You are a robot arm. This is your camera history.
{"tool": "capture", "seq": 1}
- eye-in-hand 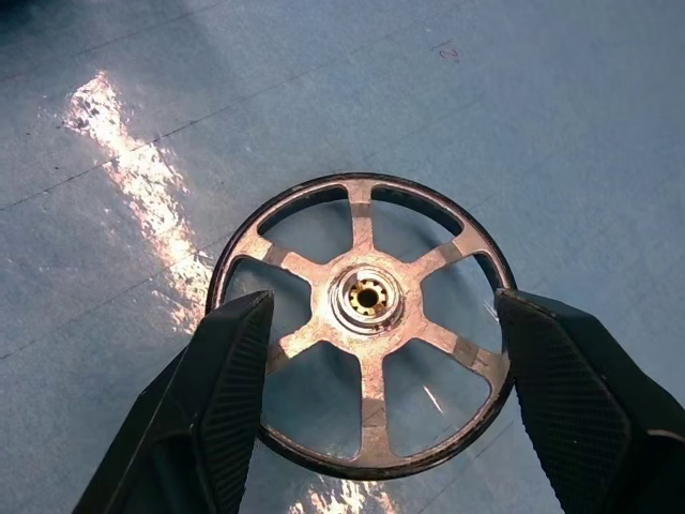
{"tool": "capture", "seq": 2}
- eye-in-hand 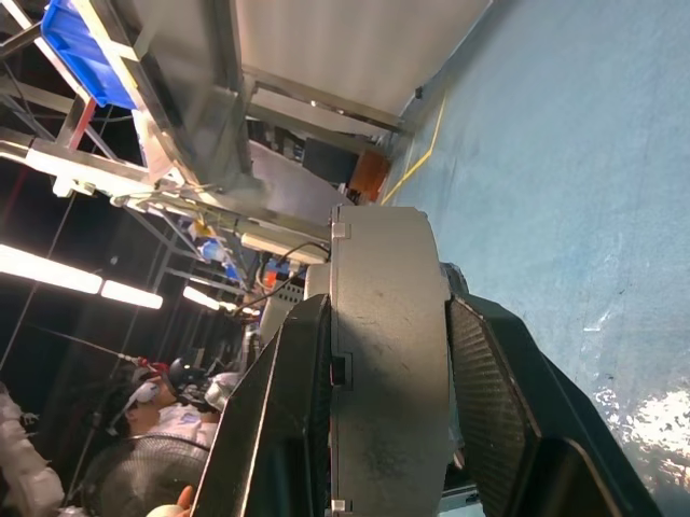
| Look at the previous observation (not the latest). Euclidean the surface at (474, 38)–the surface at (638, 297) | 12.9 cm |
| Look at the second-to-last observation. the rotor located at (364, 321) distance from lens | 10.4 cm |
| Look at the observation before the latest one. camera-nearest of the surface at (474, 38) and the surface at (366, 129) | the surface at (366, 129) |
